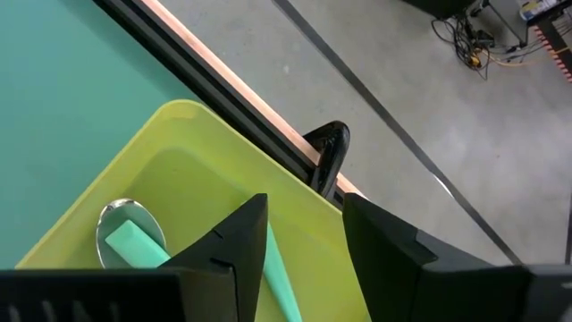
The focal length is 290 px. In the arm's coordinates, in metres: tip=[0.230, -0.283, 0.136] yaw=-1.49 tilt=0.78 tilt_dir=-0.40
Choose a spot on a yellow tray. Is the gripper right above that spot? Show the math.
Yellow tray: at (189, 169)
Spot straight below the gripper: (227, 234)
Gap right in the image ≈ -0.032 m
Gap up in the image ≈ 0.046 m
Image right, in the arm's axes = (cos(yaw), sin(yaw)) = (cos(-1.49), sin(-1.49)) = (0.081, -0.997)
Image up, in the arm's axes = (-sin(yaw), cos(yaw)) = (0.997, 0.081)
Move = gap right · image right + gap up · image up = -0.032 · (0.081, -0.997) + 0.046 · (0.997, 0.081) = (0.043, 0.036) m
Goal = tip + move = (0.230, -0.283) + (0.043, 0.036) = (0.273, -0.247) m
Distance to move = √(0.043² + 0.036²) = 0.056 m
Lined up (within 0.02 m)? 0.056 ≥ 0.02, so no
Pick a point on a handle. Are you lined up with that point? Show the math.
Handle: at (328, 138)
Spot straight below the gripper: (227, 234)
Gap right in the image ≈ 0.085 m
Gap up in the image ≈ 0.088 m
Image right, in the arm's axes = (cos(yaw), sin(yaw)) = (cos(-1.49), sin(-1.49)) = (0.081, -0.997)
Image up, in the arm's axes = (-sin(yaw), cos(yaw)) = (0.997, 0.081)
Move = gap right · image right + gap up · image up = 0.085 · (0.081, -0.997) + 0.088 · (0.997, 0.081) = (0.095, -0.078) m
Goal = tip + move = (0.230, -0.283) + (0.095, -0.078) = (0.325, -0.361) m
Distance to move = √(0.095² + (-0.078)²) = 0.123 m
Lined up (within 0.02 m)? 0.123 ≥ 0.02, so no
